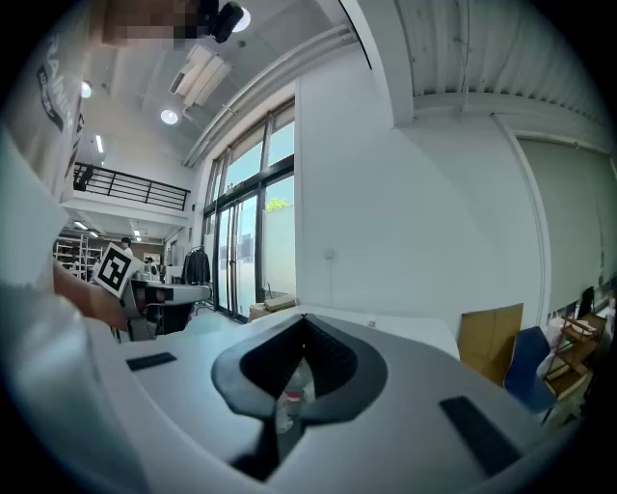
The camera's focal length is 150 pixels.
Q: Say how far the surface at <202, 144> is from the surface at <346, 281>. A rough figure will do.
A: 5.4 m
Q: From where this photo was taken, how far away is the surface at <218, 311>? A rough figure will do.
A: 2.9 m
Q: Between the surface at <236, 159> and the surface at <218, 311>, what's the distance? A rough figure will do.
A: 3.7 m
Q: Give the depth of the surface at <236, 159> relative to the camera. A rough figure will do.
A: 3.1 m
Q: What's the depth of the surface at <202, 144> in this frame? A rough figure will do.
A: 3.4 m
